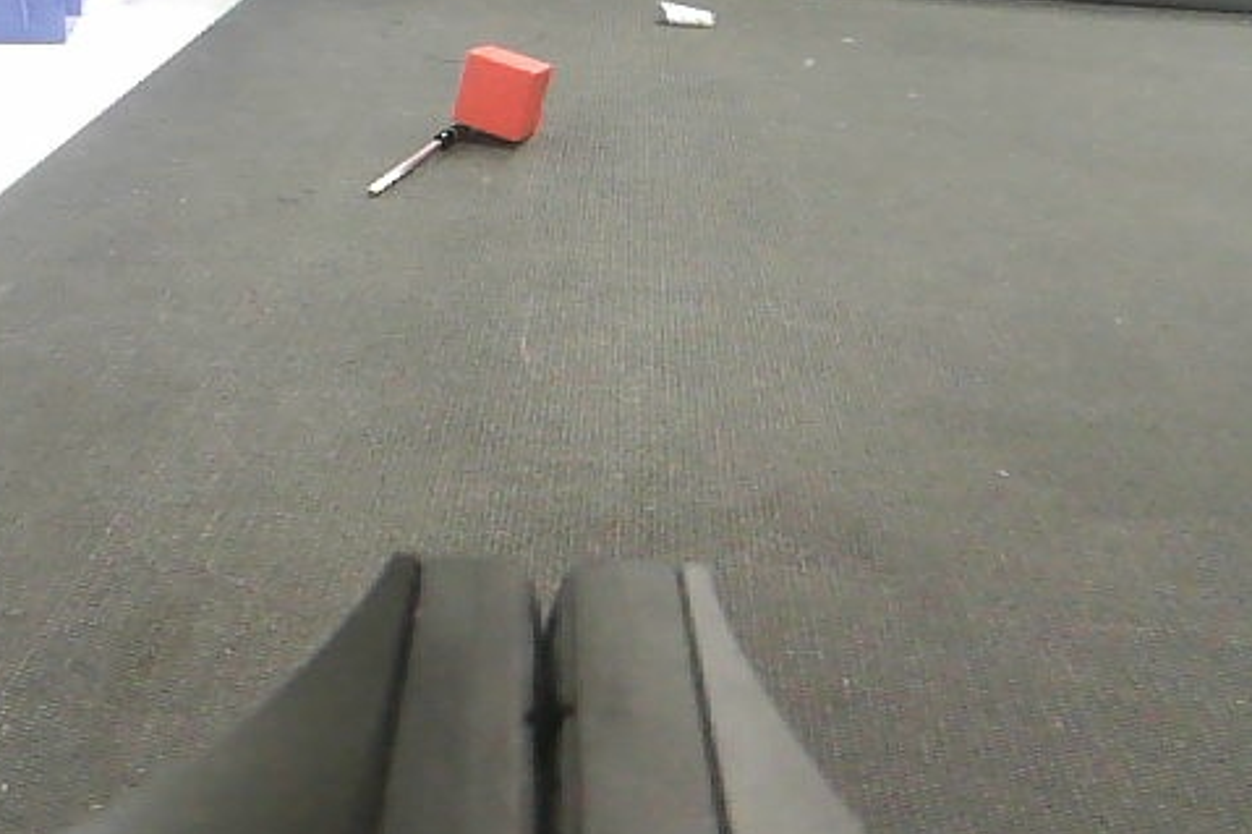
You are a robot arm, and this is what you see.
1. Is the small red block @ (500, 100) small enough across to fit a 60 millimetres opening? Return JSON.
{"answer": true}
